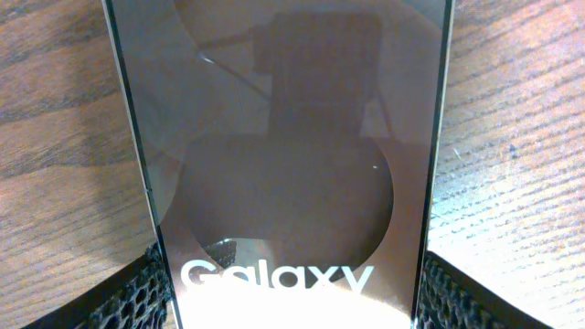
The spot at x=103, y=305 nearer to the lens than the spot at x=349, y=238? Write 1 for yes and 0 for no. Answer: 1
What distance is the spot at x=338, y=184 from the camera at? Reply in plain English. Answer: Somewhere near 82mm.
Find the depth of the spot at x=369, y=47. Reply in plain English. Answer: About 72mm from the camera.
